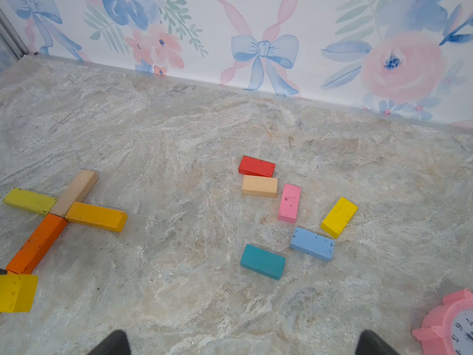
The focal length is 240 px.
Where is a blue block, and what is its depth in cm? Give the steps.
Location: (259, 260)
Endpoints: (243, 254), (283, 269)
Size in the image = √((283 − 243)² + (269 − 254)²) = 43 px
True size ≈ 6.0 cm
Depth = focal length × true size ÷ size in the image = 240 × 6.0 ÷ 43 = 33.5 cm
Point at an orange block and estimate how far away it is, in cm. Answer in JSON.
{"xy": [35, 248], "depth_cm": 35.8}
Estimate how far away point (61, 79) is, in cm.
58.6
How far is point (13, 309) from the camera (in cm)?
21.4
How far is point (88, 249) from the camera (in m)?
0.373
